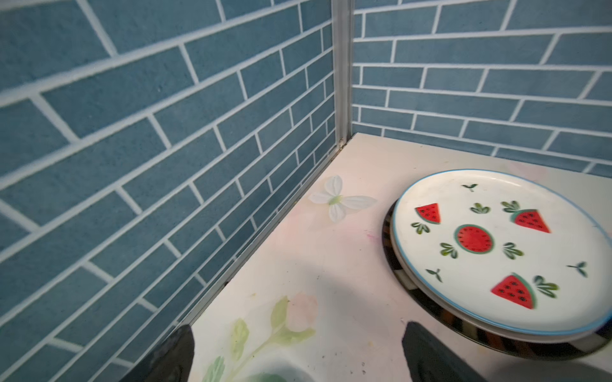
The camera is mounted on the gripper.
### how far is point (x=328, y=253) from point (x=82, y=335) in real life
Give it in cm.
I'd say 29.5 centimetres.

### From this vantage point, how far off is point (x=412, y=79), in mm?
I'd estimate 426 millimetres.

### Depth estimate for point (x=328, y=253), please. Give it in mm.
Close to 320 millimetres.

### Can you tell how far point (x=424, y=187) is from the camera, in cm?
Somewhere near 31.9 centimetres.

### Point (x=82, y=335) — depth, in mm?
Roughly 226 millimetres.

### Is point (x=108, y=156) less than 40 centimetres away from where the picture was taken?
yes

